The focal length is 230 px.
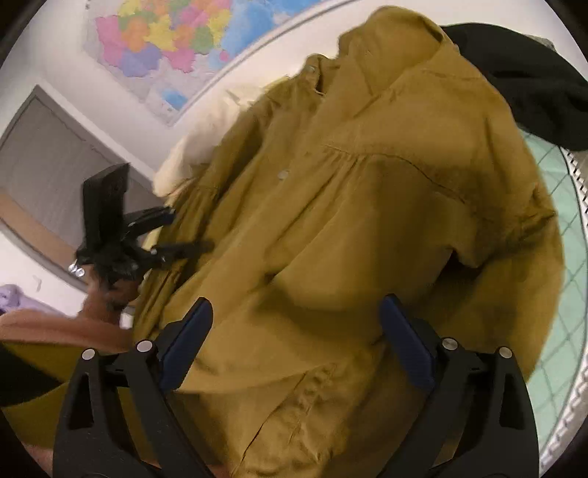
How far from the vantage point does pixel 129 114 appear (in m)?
0.716

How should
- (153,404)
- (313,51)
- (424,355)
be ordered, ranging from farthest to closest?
(313,51) → (424,355) → (153,404)

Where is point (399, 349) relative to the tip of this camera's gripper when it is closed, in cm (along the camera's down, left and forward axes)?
(1.0, -4.3, -4.9)

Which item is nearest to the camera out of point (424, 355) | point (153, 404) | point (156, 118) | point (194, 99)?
point (153, 404)

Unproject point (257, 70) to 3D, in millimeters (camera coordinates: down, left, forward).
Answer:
(-388, 85, 422)

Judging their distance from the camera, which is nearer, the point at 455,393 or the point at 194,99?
the point at 455,393

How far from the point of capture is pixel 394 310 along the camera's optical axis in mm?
89

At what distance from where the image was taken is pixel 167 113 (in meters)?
0.653

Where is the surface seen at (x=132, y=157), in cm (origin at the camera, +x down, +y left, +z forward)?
(-51.9, 104.6, 113.9)

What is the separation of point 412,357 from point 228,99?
0.458 m

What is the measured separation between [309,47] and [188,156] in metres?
0.316

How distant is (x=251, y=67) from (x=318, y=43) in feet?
0.578

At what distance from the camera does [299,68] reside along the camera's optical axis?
0.385 metres

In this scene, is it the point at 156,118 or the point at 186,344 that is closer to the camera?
the point at 186,344

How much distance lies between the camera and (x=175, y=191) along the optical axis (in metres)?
0.469

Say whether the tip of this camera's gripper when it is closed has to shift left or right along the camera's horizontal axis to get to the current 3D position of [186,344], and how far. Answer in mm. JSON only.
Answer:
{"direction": "left", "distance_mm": 45}

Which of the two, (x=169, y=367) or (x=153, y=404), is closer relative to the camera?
(x=153, y=404)

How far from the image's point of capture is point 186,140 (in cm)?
35.6

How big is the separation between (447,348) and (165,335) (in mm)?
105

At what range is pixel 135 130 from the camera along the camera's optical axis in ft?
2.724

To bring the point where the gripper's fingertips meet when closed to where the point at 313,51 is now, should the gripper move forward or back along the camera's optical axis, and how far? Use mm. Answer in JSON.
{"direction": "forward", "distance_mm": 209}

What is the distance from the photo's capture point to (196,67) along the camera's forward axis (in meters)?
0.438

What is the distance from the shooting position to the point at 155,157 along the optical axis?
1037 millimetres

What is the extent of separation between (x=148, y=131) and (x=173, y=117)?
0.864 ft

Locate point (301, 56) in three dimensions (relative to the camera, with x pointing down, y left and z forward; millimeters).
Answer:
(-370, -13, 356)

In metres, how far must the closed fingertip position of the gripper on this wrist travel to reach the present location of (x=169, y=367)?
0.081

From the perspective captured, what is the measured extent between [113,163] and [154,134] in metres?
0.612
